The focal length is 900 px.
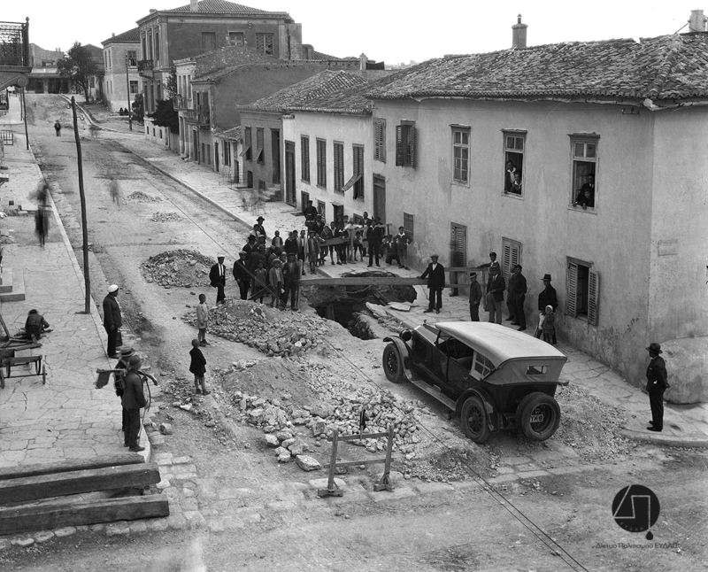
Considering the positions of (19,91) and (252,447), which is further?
(19,91)

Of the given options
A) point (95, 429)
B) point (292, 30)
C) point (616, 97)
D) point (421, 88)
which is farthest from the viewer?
point (292, 30)

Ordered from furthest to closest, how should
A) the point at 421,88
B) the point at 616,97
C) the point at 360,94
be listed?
the point at 360,94, the point at 421,88, the point at 616,97

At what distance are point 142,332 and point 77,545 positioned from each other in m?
9.30

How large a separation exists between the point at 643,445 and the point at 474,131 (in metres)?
10.0

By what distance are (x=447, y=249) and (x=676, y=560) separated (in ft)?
45.9

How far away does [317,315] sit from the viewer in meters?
21.3

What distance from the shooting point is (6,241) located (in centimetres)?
2712

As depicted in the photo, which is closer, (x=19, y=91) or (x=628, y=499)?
(x=628, y=499)

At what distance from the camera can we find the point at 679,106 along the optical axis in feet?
50.3

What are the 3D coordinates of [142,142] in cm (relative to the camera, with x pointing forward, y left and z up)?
(6303, 1485, 1012)

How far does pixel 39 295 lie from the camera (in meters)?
21.0

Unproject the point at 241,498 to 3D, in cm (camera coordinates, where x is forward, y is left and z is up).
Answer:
(1138, 143, -269)

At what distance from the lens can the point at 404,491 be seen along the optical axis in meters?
11.9

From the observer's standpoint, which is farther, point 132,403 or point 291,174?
point 291,174

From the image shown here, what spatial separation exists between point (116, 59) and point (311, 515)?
7277 centimetres

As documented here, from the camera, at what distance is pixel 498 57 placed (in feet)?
77.2

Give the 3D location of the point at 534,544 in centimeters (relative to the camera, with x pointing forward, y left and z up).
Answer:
(1044, -210, -302)

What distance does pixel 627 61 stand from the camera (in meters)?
17.6

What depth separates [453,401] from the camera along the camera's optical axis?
14461 millimetres

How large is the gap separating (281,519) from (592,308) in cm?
891

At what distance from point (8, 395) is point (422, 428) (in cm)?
651

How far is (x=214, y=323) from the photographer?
1931 cm
